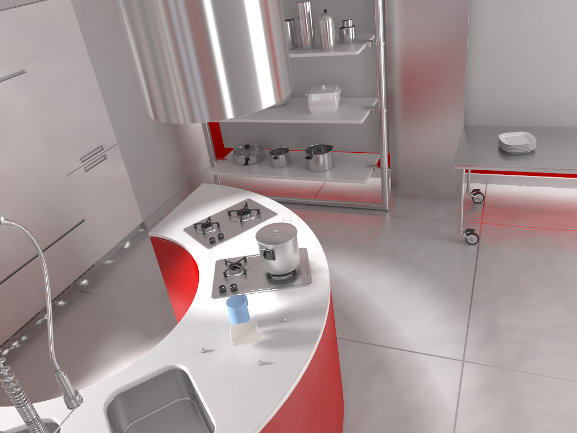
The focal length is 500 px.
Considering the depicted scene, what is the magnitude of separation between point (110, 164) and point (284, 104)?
5.11ft

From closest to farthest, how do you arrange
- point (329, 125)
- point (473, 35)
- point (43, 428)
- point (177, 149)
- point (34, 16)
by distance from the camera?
point (43, 428)
point (34, 16)
point (473, 35)
point (329, 125)
point (177, 149)

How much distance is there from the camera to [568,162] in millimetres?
3273

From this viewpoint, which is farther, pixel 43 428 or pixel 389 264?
pixel 389 264

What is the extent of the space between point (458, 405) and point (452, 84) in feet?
7.85

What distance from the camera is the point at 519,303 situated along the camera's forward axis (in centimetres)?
318

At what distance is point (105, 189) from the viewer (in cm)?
412

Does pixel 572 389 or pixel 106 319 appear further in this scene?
pixel 106 319

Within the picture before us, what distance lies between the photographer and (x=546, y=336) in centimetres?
292

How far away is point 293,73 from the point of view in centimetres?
438

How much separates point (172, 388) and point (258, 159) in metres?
2.90

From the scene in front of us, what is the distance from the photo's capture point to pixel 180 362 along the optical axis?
6.27 feet

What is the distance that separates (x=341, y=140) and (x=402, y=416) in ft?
8.57

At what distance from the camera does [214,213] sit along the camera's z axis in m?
2.90

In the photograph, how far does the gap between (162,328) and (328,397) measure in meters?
1.67

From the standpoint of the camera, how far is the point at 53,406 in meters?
1.81

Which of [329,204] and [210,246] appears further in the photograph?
[329,204]

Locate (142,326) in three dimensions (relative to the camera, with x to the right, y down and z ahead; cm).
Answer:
(-102, 77, 347)

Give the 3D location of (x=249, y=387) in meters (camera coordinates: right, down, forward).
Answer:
(-0.14, 0.60, 1.76)

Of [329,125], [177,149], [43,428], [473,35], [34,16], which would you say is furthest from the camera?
[177,149]

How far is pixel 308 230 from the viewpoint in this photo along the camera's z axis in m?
2.60

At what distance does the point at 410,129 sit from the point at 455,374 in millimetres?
2130

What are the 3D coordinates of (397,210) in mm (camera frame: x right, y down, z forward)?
(948, -51, 4346)
